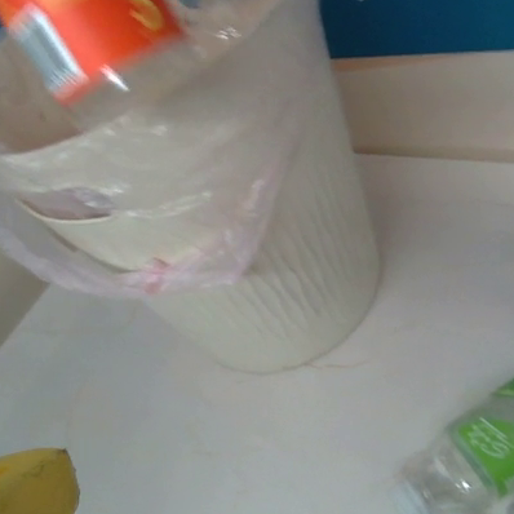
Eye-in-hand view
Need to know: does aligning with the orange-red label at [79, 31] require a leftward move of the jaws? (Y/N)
Y

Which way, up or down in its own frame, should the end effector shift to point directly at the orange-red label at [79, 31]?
The gripper should go up.

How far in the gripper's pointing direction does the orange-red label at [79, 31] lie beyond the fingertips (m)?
Around 0.12 metres forward.

